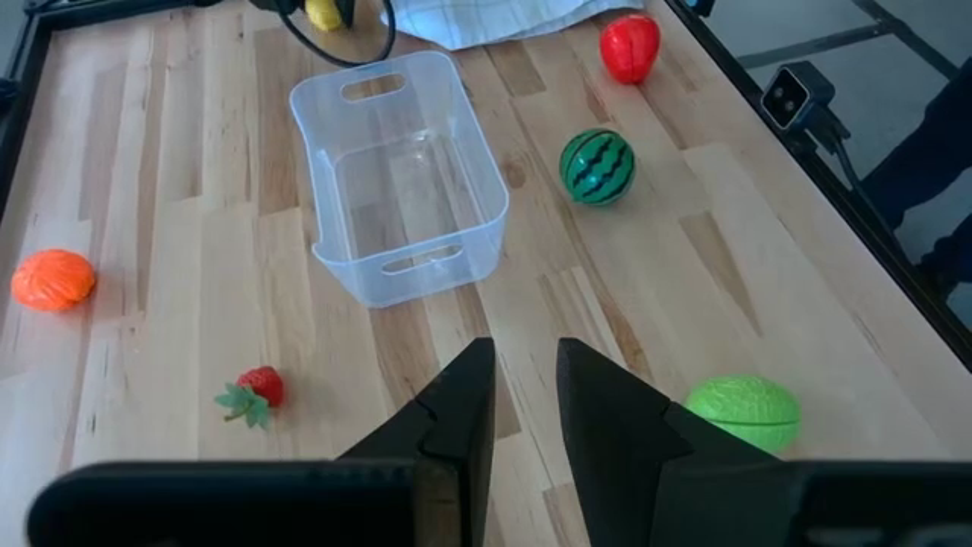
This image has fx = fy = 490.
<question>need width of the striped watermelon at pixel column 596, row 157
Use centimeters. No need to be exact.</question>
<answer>I'd put it at 6 centimeters.</answer>
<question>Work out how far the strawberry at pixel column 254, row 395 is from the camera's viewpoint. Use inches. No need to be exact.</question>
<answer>The strawberry at pixel column 254, row 395 sits about 13 inches away.</answer>
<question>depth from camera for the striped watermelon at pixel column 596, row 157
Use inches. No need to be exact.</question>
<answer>I'd estimate 16 inches.</answer>
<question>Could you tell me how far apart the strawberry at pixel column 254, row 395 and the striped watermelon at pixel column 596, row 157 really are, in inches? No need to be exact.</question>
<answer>I get 12 inches.</answer>
